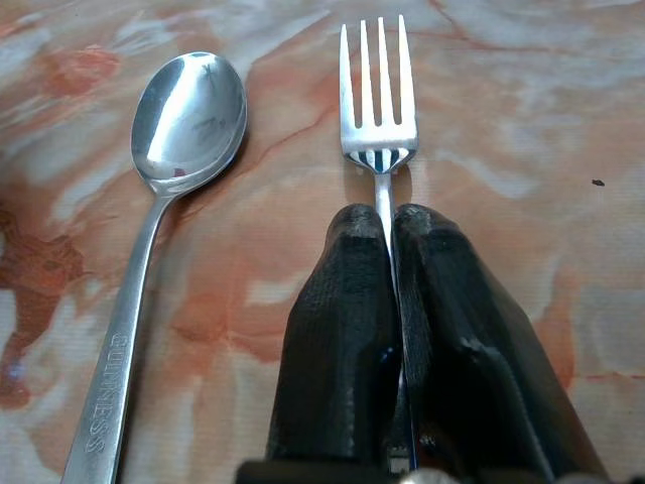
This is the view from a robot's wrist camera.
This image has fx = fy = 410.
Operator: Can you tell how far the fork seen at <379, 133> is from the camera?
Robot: 0.133 meters
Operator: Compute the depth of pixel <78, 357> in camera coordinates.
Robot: 0.099 meters
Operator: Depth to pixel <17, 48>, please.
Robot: 0.203 meters
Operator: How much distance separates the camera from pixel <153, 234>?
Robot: 0.112 meters
